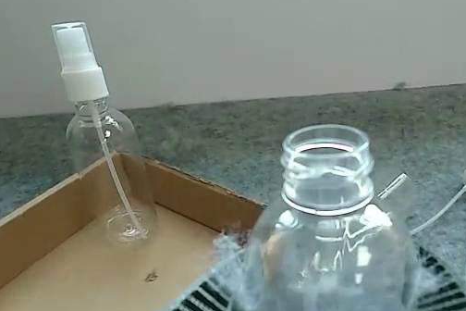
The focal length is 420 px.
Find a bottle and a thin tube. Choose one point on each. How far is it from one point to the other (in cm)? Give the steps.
Bottle: at (101, 135), depth ≈ 25.1 cm
Thin tube: at (92, 107), depth ≈ 24.2 cm
Difference in the image plane ≈ 1.5 cm
Depth difference = 25.1 - 24.2 = 0.9 cm
Straight-line distance = √(difference in the image plane² + depth difference²) = √(1.5² + 0.9²) = 1.7 cm
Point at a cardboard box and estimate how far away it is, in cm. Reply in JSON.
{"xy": [68, 297], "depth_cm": 26.5}
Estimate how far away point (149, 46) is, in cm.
42.0
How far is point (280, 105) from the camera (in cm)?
45.9
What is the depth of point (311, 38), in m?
0.439
